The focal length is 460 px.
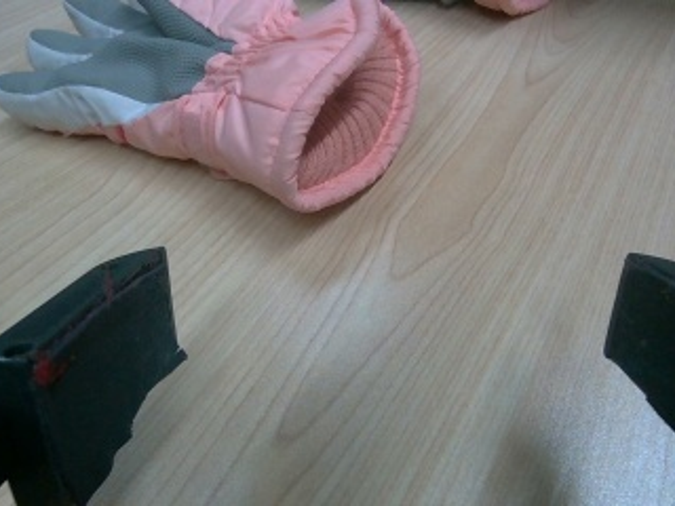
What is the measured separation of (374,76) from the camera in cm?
17.5

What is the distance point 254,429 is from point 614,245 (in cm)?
12.4

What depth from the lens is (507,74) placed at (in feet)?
0.712

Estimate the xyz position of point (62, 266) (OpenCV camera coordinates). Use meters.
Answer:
(-0.098, 0.005, 0.164)

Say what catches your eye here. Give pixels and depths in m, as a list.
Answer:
- grey-palmed glove (249, 95): 0.153 m

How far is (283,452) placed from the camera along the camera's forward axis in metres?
0.114

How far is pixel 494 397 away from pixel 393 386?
1.03 inches

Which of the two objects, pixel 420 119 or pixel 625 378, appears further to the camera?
pixel 420 119

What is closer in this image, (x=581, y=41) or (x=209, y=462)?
(x=209, y=462)

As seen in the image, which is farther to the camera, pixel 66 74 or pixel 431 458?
pixel 66 74

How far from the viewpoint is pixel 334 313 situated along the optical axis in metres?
0.139

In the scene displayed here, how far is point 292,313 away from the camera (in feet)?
0.462

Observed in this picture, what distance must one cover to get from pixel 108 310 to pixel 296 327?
0.238 feet

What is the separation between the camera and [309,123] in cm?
14.4

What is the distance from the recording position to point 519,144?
7.21 inches

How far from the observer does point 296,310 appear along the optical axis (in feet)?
0.465

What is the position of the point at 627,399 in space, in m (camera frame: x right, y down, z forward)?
(0.074, 0.037, 0.114)

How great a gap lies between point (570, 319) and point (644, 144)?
0.094 m
